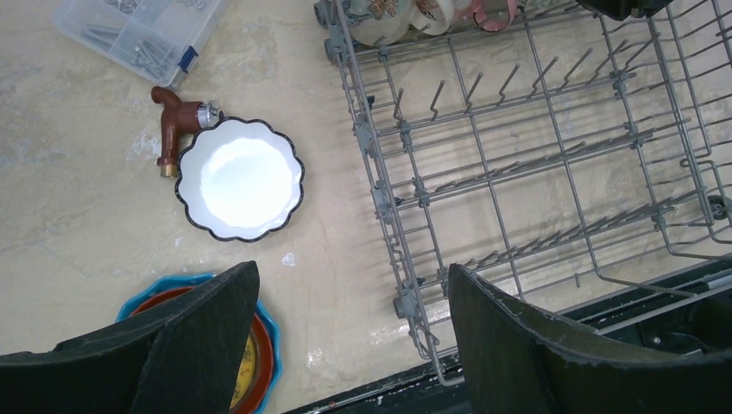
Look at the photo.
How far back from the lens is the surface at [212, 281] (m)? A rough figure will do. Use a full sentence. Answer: The estimated depth of the surface at [212, 281] from the camera is 0.12 m.
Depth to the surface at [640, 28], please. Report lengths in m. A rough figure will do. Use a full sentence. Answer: Measured from the camera, the surface at [640, 28] is 0.53 m away.
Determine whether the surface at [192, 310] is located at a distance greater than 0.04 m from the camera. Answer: yes
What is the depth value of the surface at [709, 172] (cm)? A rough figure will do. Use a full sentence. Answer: In this image, the depth of the surface at [709, 172] is roughly 53 cm.
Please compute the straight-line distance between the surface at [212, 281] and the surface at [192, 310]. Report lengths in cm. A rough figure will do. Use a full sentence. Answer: The distance of the surface at [212, 281] from the surface at [192, 310] is about 3 cm.
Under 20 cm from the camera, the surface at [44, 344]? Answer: no
